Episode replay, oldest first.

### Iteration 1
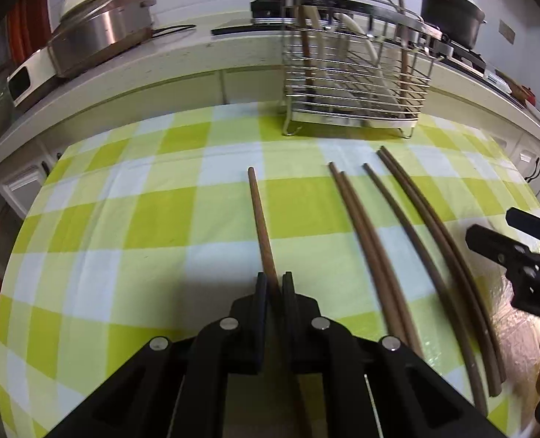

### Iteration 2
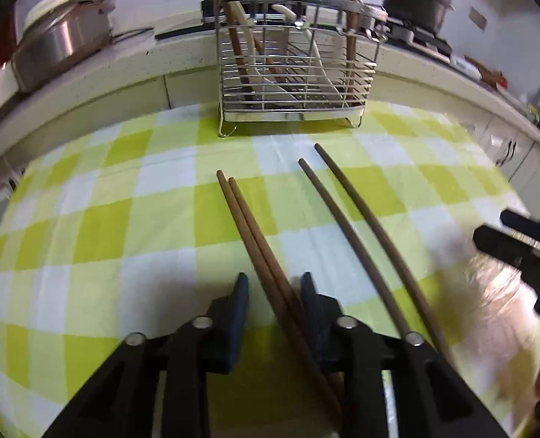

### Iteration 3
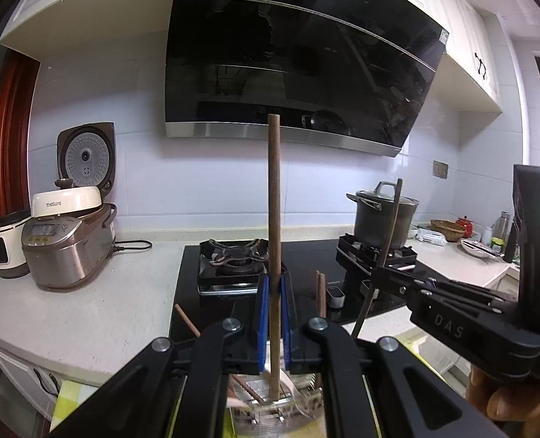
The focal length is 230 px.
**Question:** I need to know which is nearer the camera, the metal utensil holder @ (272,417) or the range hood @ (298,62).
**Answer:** That's the metal utensil holder.

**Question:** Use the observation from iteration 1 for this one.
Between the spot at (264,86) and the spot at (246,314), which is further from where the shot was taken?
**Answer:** The spot at (264,86).

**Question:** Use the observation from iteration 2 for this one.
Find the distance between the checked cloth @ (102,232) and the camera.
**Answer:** About 15 cm from the camera.

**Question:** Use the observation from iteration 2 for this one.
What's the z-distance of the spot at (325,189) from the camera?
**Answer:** That's 17 cm.

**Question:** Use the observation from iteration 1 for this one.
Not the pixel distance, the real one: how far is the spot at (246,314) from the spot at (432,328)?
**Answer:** Best guess: 12 cm.

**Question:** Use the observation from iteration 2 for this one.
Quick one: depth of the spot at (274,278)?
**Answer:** Around 13 cm.

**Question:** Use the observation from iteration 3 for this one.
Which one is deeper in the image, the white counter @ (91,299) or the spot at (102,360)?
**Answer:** It would be the white counter @ (91,299).

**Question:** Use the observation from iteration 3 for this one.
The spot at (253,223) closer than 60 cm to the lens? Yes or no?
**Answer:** no

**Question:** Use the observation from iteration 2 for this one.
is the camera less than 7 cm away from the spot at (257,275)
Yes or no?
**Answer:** no

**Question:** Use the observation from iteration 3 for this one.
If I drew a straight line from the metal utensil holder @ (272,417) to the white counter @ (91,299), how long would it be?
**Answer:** Estimated: 47 cm.

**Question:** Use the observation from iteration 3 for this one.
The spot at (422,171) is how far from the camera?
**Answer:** The spot at (422,171) sits about 103 cm away.

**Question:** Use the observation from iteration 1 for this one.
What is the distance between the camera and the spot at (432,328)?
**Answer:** The spot at (432,328) sits about 11 cm away.

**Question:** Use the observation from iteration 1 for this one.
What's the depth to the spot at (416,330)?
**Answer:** About 11 cm.

